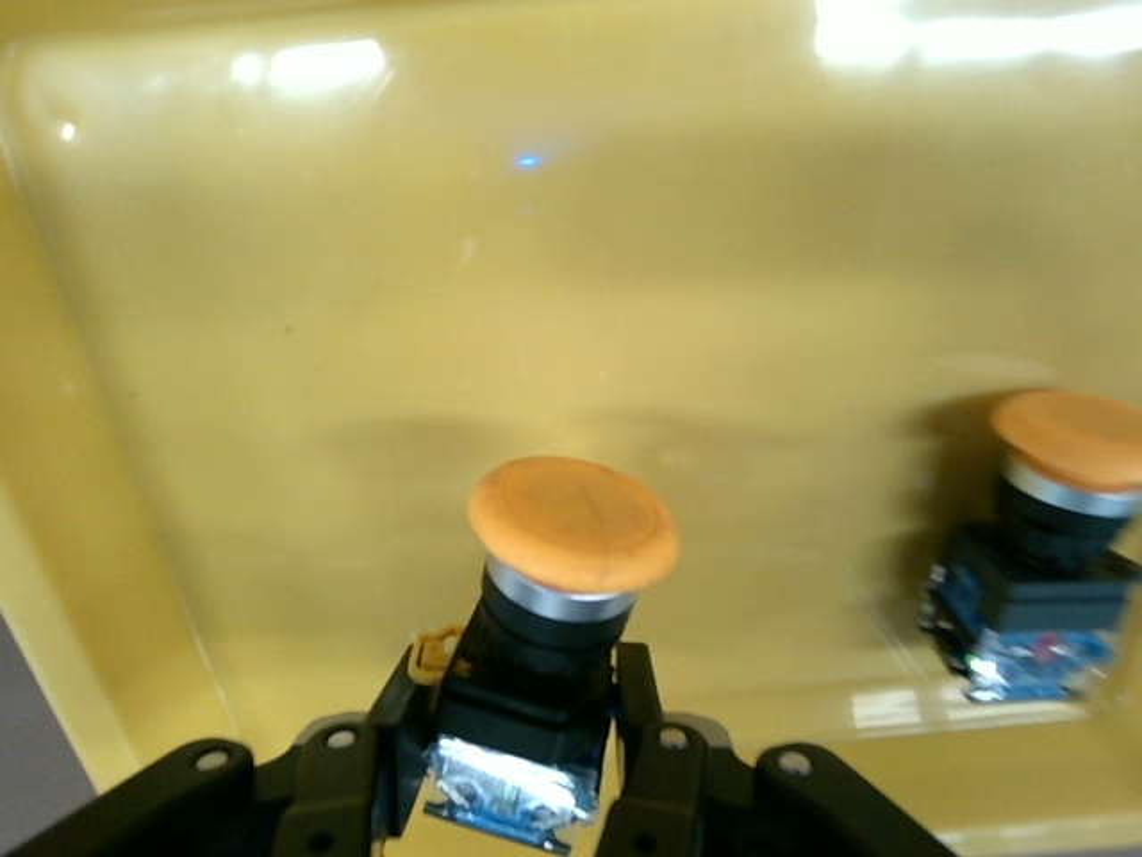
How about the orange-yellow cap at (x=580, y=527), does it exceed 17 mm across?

Yes

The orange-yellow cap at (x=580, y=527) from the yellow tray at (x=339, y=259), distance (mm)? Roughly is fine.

Approximately 91 mm.

